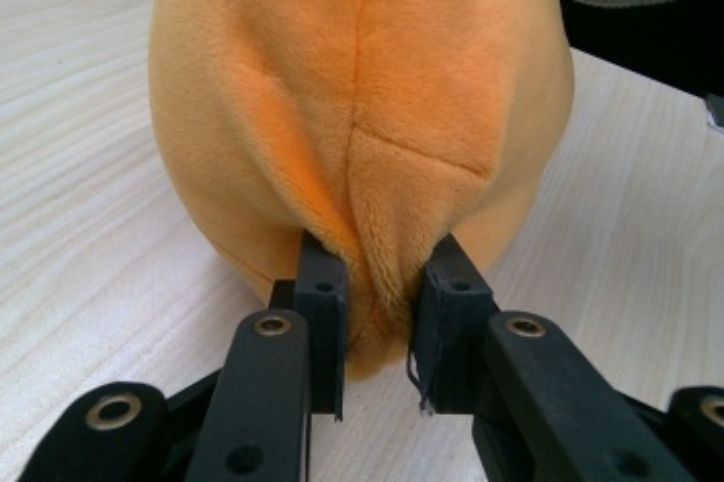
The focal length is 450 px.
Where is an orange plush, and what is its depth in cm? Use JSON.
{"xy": [362, 107], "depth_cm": 7.3}
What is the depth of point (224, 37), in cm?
7.3
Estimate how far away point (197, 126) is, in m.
0.084
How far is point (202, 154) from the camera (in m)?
0.088
